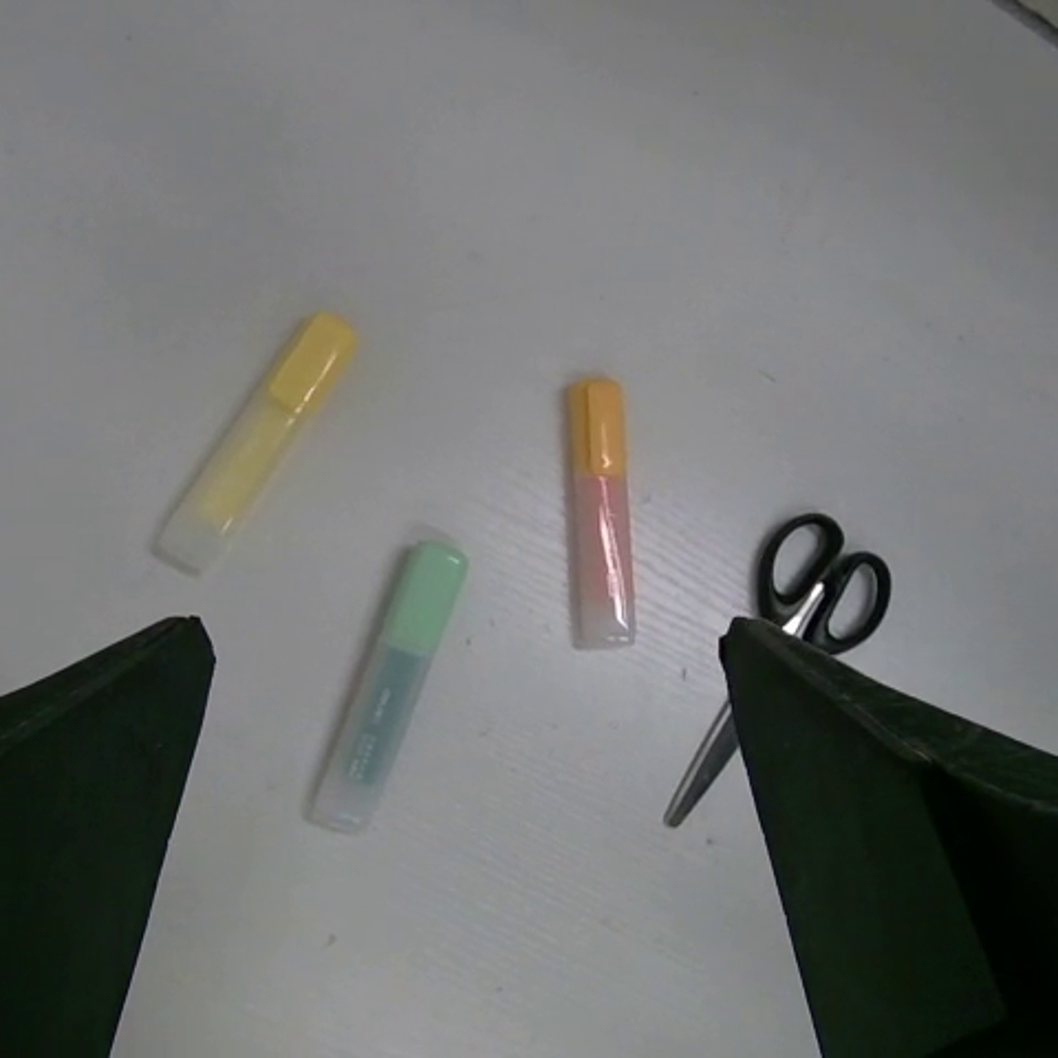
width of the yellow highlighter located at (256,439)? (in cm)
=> It measures about 2.4 centimeters.
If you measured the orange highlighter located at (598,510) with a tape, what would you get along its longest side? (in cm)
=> That's around 11.7 centimeters.
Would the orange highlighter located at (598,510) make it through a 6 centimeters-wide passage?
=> yes
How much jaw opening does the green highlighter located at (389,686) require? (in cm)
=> 2.5 centimeters
